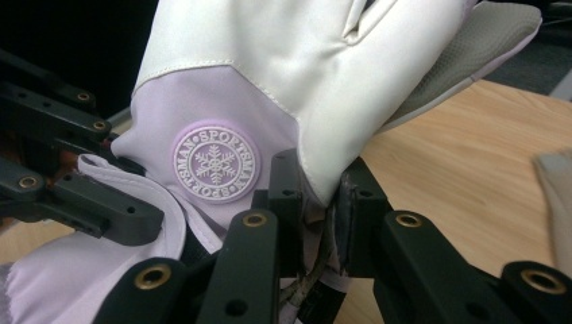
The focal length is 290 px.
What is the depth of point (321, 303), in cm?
9.7
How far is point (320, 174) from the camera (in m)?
0.09
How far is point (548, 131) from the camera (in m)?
0.32
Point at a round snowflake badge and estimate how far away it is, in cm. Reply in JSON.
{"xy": [215, 157], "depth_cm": 9.6}
